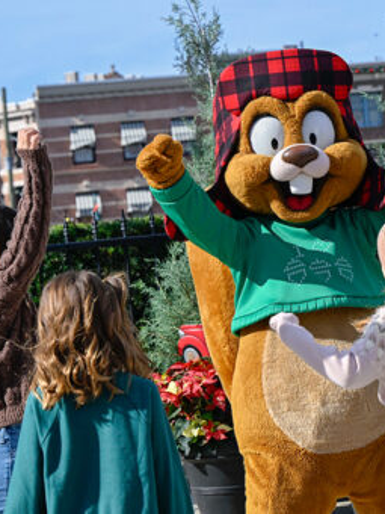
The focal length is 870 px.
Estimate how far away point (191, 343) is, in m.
6.094
